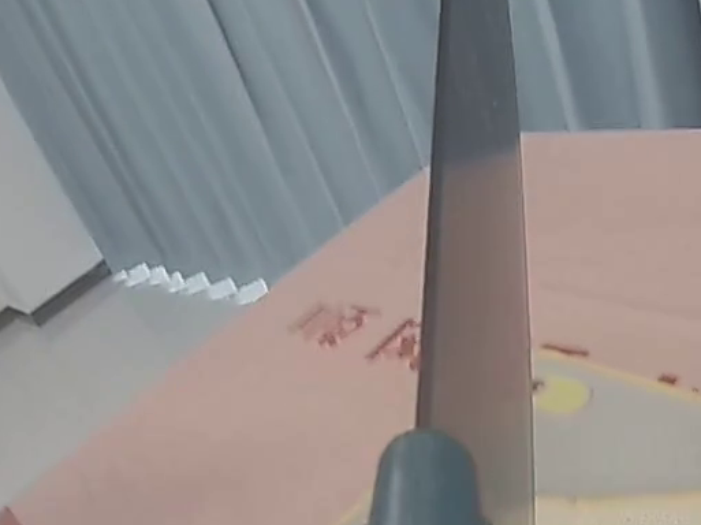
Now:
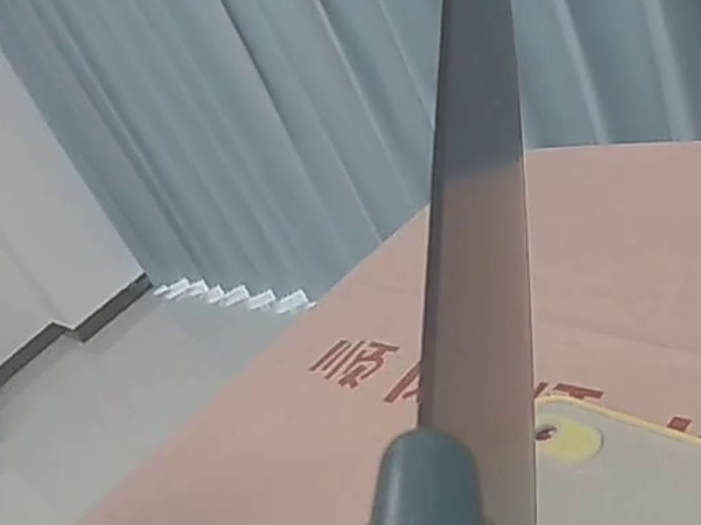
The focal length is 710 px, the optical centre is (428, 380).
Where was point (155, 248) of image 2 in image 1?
[116, 233]
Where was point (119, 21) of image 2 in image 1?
[96, 0]
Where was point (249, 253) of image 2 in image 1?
[211, 240]
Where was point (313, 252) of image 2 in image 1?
[277, 240]
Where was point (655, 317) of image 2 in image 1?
[641, 285]
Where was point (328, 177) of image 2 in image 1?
[298, 168]
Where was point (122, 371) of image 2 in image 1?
[77, 357]
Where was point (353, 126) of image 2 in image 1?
[326, 118]
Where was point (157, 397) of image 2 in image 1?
[112, 384]
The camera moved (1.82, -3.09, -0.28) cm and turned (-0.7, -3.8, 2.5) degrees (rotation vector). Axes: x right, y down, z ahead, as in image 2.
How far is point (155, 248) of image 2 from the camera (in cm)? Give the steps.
Match in image 1: (116, 233)
Lens distortion: too large to triangulate
Depth ≈ 314.1 cm
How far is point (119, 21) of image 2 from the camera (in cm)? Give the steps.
Match in image 1: (96, 0)
Lens distortion: too large to triangulate
Depth ≈ 200.5 cm
